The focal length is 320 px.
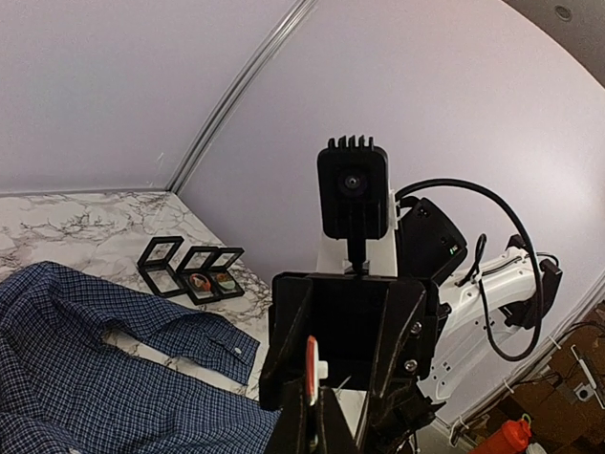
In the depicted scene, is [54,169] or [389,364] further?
[54,169]

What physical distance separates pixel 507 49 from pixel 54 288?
0.961 m

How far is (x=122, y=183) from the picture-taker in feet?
2.211

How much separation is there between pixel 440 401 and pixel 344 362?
1.354 feet

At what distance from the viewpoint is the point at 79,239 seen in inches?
18.05

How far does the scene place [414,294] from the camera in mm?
151

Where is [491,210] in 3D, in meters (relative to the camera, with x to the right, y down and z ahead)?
(0.411, -0.037, 0.618)

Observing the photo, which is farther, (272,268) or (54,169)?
(272,268)

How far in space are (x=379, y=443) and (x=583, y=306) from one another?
1.861 feet

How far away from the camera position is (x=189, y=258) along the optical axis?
0.555 m

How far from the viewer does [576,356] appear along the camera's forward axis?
0.541 meters

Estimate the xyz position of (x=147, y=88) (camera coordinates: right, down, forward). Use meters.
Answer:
(-0.314, -0.281, 0.563)

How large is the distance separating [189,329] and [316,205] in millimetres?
412

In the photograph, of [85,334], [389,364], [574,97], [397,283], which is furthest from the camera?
[574,97]

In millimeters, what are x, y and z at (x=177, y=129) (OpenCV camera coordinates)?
(-307, -239, 727)

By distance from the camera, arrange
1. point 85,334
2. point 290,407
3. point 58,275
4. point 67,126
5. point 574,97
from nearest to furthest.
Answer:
point 290,407, point 85,334, point 58,275, point 67,126, point 574,97

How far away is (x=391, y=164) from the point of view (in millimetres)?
686

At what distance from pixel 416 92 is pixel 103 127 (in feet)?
2.183

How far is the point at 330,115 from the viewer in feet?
2.374

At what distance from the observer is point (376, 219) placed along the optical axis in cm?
17.1

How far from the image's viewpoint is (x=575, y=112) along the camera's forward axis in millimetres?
522

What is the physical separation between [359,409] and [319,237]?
0.395 meters

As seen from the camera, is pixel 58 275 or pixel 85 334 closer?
pixel 85 334
